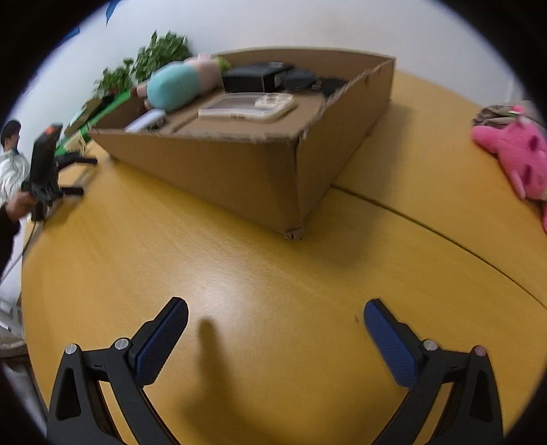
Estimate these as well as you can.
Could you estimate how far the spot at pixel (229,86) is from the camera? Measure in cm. Approx. 29.4 centimeters
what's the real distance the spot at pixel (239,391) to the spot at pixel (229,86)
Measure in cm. Approx. 40.7 centimeters
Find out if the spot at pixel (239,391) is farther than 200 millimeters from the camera No
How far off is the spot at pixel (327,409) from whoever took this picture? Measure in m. Approx. 0.081 meters
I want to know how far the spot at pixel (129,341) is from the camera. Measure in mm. Approx. 64 millimeters
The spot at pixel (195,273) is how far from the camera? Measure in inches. Approx. 5.4 inches
